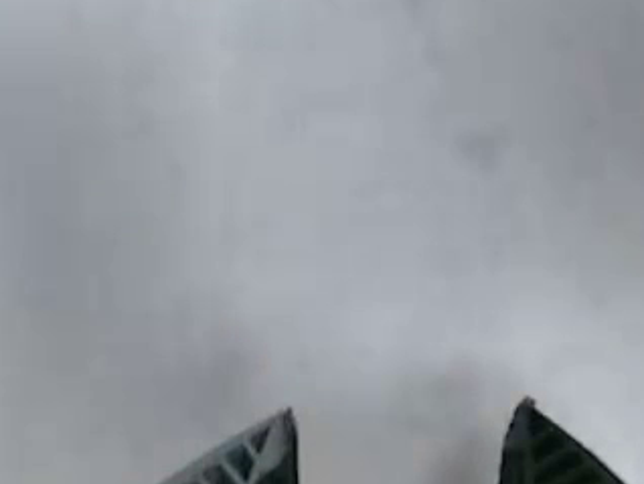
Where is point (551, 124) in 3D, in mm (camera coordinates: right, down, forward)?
(42, -21, 167)

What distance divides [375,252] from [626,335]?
48 millimetres

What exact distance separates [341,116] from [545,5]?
1.71 inches

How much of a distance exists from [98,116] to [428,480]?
104mm

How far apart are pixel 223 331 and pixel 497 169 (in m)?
0.064

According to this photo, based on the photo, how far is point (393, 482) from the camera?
170mm

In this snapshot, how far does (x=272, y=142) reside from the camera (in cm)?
18.5

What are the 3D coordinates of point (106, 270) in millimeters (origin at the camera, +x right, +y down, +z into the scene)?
(-46, 6, 195)

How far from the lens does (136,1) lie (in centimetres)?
20.1

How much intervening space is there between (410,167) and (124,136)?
0.064 m

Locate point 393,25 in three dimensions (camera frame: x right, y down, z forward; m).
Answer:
(0.014, -0.042, 0.180)

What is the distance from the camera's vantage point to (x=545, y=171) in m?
0.166

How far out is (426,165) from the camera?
17.4 cm

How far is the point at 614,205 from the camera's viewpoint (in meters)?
0.161

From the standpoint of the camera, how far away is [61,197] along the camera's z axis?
201mm

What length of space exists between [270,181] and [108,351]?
5.1cm

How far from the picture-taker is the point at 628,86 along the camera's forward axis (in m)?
0.163

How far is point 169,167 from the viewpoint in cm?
19.3
